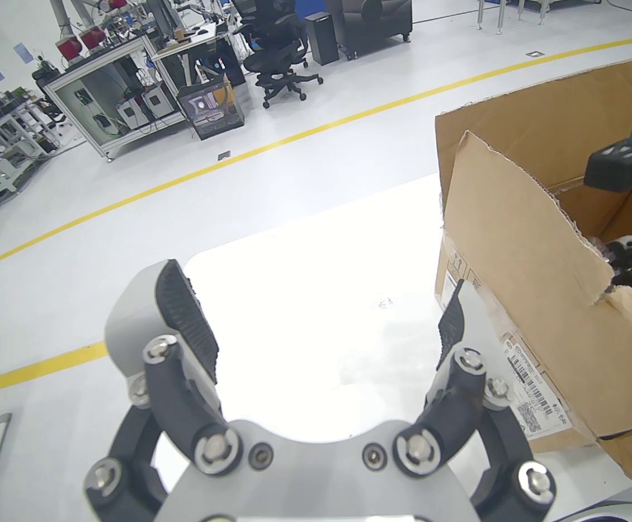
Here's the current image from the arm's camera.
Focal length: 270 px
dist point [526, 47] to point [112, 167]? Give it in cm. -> Straight line: 439.3 cm.
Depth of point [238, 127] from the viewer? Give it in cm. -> It's about 265.0 cm away.
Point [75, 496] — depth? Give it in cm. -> Point [75, 496] sits about 92.0 cm away.
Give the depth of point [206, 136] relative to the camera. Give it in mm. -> I'd estimate 2659 mm.
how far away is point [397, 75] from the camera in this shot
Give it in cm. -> Its depth is about 255.0 cm.
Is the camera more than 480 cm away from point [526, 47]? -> No
